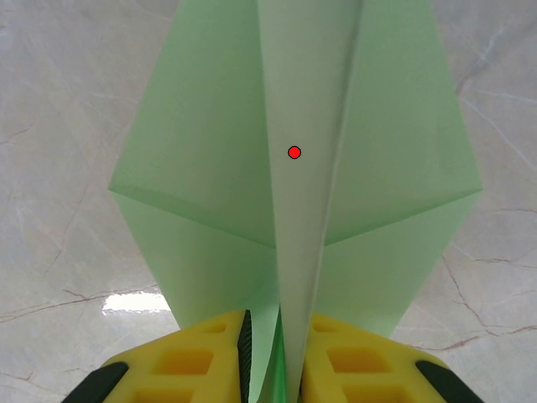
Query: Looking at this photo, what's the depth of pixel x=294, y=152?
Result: 9.7 cm
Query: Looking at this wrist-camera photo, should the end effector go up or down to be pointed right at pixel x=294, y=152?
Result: Up
